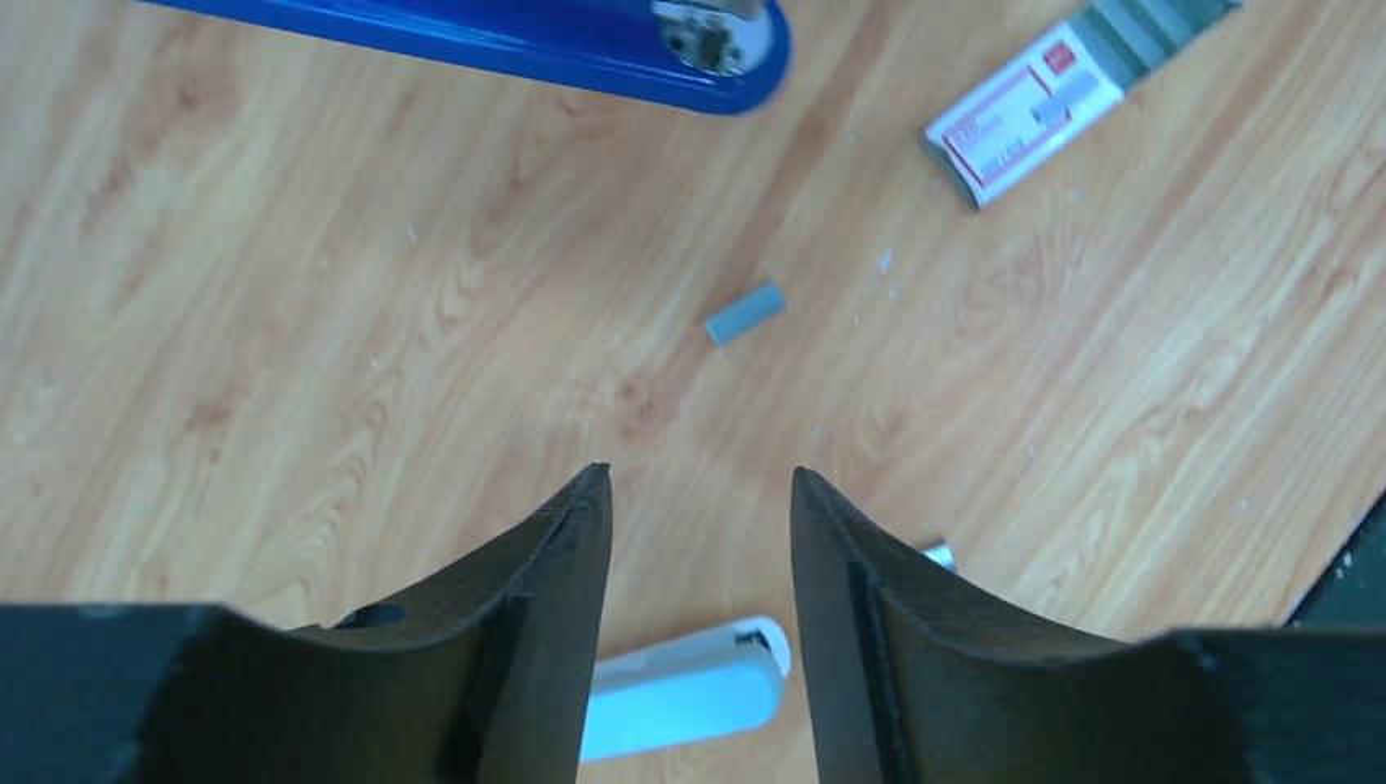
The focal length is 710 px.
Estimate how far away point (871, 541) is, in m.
0.10
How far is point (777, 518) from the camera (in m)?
0.31
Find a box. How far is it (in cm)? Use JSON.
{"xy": [1022, 116], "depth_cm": 27.7}
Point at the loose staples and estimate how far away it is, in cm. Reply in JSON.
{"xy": [746, 312], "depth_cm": 30.8}
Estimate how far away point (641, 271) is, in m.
0.32
